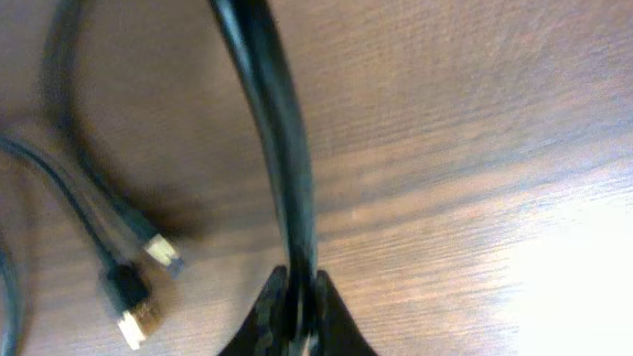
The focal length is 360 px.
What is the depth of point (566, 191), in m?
0.12
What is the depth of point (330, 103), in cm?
13.3
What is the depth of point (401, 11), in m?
0.12
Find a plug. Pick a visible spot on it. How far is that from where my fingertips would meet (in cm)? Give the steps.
Where the fingertips would meet: pixel (303, 290), depth ≈ 9.5 cm
Plug: pixel (127, 289), depth ≈ 14.8 cm
Ahead = object depth − fingertip depth = 14.8 − 9.5 = 5.3 cm
Right of the fingertips ≈ -7.4 cm
Down from the fingertips ≈ 1.9 cm
Total distance = √(ahead² + right² + down²) = √(5.3² + (-7.4)² + 1.9²) = 9.3 cm
